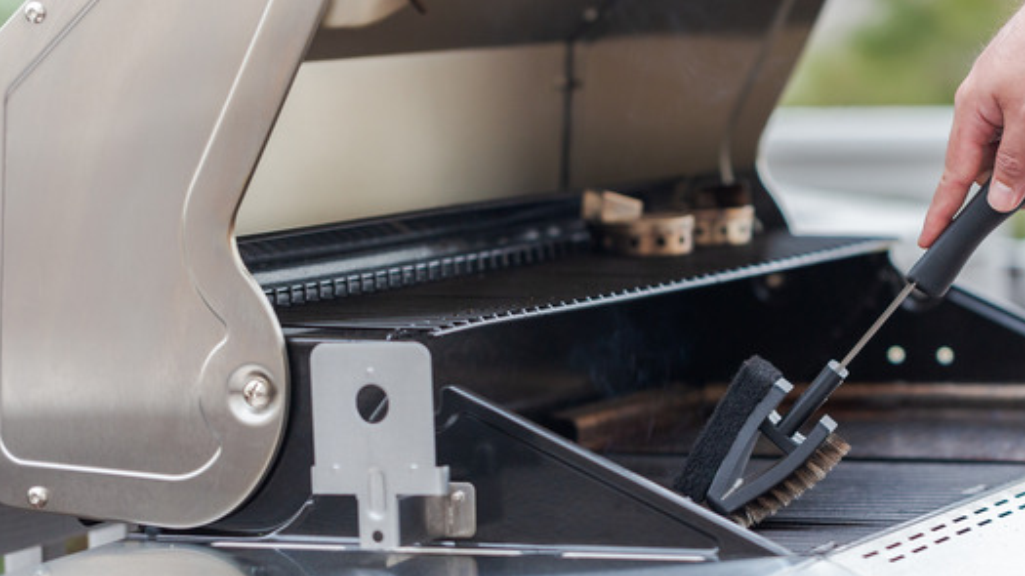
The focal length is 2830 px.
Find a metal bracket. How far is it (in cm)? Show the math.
Pixel: (377, 434)
Endpoints: (356, 344), (399, 545)
Size in pixels = √((399 − 356)² + (545 − 344)²) = 206 px
True size ≈ 12.7 cm
Distance = focal length × true size ÷ size in pixels = 2830 × 12.7 ÷ 206 = 174.5 cm
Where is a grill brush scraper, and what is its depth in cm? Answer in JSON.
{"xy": [772, 387], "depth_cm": 178.3}
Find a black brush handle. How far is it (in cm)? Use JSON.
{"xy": [988, 217], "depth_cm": 187.8}
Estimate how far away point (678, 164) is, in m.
2.363
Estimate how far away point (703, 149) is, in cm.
237.6
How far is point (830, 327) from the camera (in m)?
2.262
